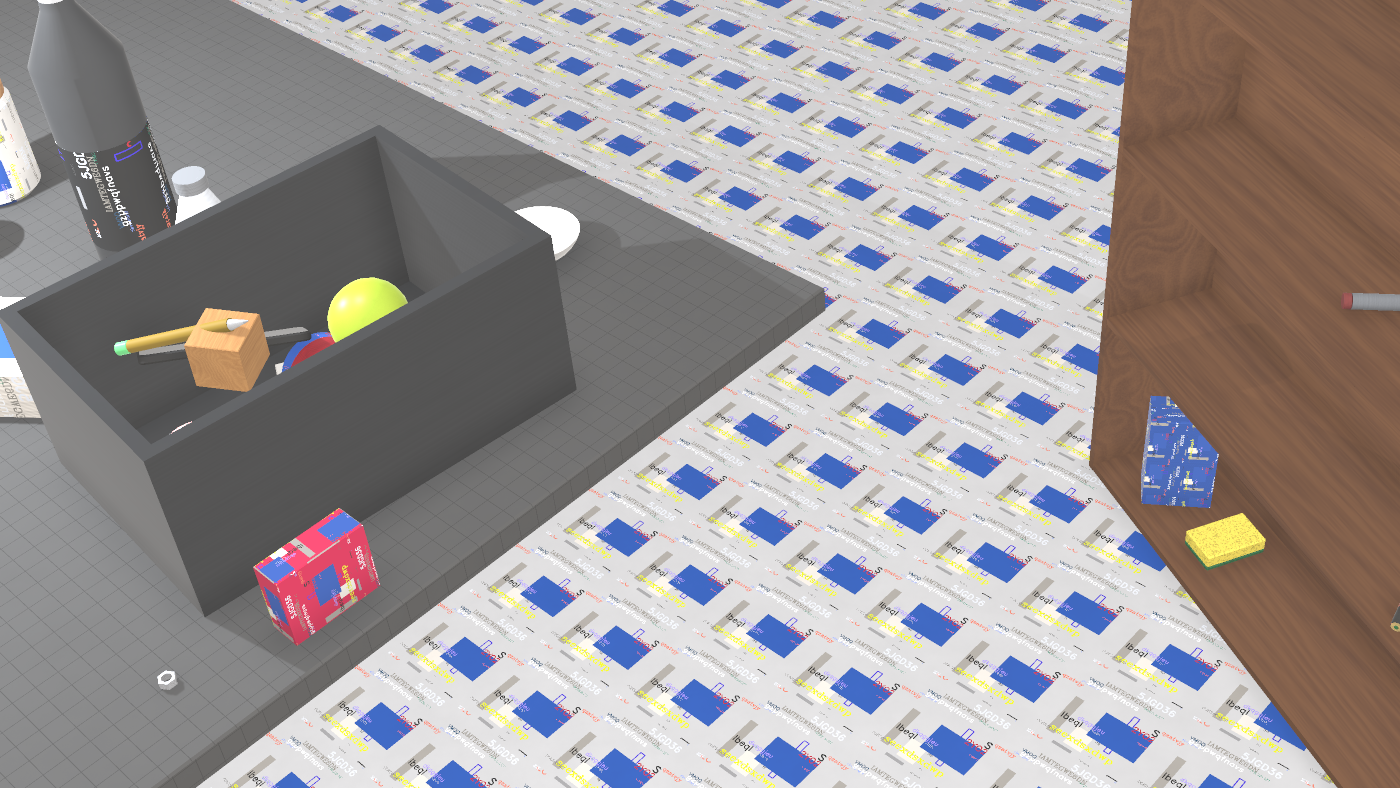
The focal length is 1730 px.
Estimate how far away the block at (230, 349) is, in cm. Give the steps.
True size: about 7.2 cm
Edges: (184, 345), (269, 354)
Apparent size = sqrt((269 - 184)^2 + (354 - 345)^2) = 85 px
Depth = focal length * true size / apparent size = 1730 * 7.2 / 85 = 146.5 cm
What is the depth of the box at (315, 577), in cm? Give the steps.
True size: about 9.0 cm
Edges: (269, 610), (367, 541)
Apparent size = sqrt((367 - 269)^2 + (610 - 541)^2) = 120 px
Depth = focal length * true size / apparent size = 1730 * 9.0 / 120 = 129.8 cm
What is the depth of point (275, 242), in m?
1.567
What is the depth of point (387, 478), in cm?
144.6
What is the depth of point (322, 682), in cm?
134.3
